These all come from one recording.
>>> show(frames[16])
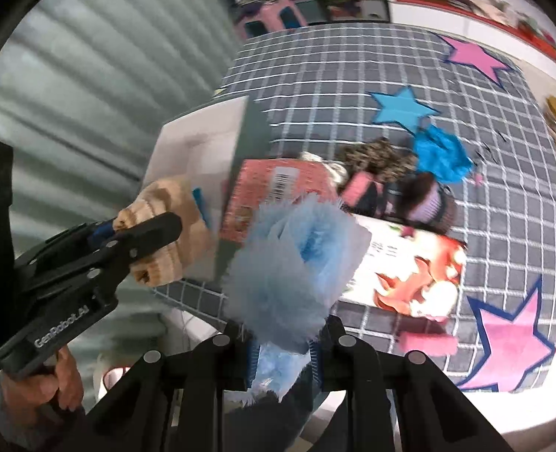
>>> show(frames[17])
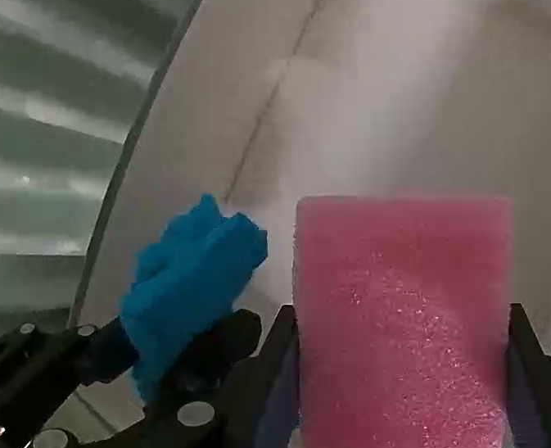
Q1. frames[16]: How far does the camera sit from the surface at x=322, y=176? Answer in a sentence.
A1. The surface at x=322, y=176 sits about 6.7 inches away.

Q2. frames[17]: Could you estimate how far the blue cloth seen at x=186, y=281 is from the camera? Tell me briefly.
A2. Roughly 6.6 inches from the viewpoint.

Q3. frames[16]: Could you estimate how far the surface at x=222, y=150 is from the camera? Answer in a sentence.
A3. The surface at x=222, y=150 sits about 16.4 inches away.

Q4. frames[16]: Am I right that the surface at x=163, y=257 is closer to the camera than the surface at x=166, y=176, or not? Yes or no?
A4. yes

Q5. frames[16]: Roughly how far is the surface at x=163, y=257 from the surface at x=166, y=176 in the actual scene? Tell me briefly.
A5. Estimated: 12.7 inches.

